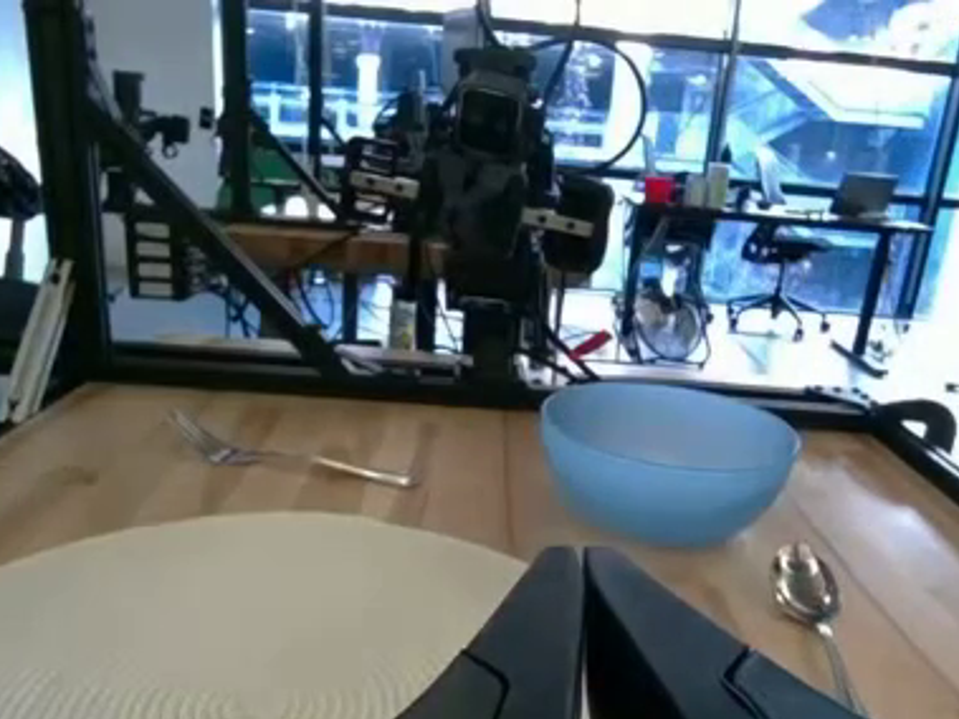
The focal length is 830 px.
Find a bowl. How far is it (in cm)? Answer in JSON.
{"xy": [661, 434], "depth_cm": 62.0}
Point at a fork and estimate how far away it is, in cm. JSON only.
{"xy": [216, 451], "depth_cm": 60.7}
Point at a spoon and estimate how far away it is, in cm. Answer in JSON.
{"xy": [803, 578], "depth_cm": 46.7}
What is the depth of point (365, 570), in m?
0.46
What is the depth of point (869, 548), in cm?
54.9
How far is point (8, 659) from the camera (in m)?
0.36
